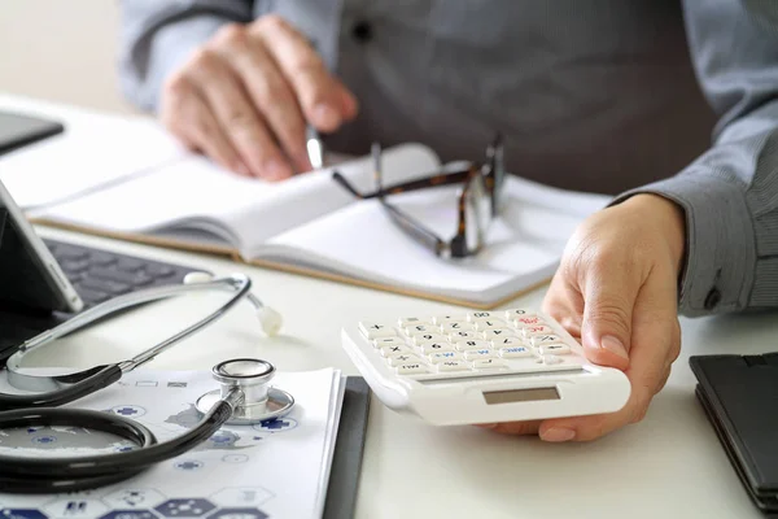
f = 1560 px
The shirt cuff located at (711, 241) lies at roughly 846 mm from the camera.
From the viewpoint of this photo, the eyeglasses are 1044 mm away.
The open notebook located at (337, 226) lies at roughly 980 mm from the camera.
The white calculator located at (483, 369) is at a depth of 712 mm.
The camera's distance to the laptop keyboard located at (110, 271) comes out to 904 mm.
The point at (645, 426) has a depth from the camera of 743 mm.
Of the point at (515, 24) and the point at (492, 201), the one in front from the camera's view is the point at (492, 201).
Judging by eye, the point at (582, 384) is 703 mm from the camera.
